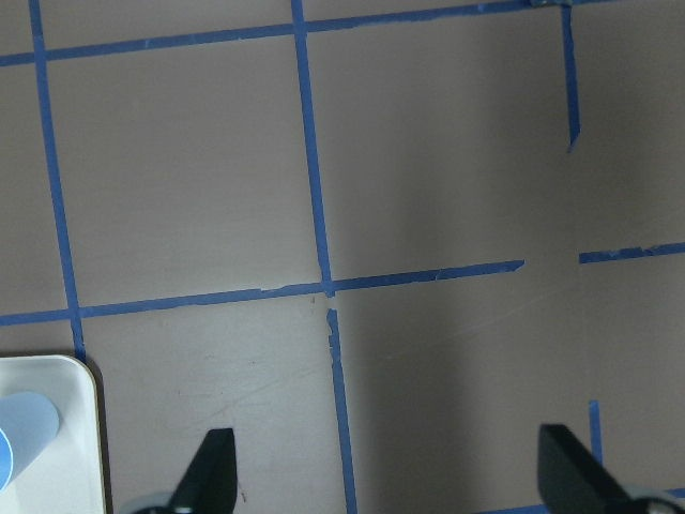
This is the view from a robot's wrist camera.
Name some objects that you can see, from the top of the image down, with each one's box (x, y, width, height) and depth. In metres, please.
- white tray: [0, 356, 106, 158], 0.475 m
- light blue cup: [0, 392, 59, 100], 0.426 m

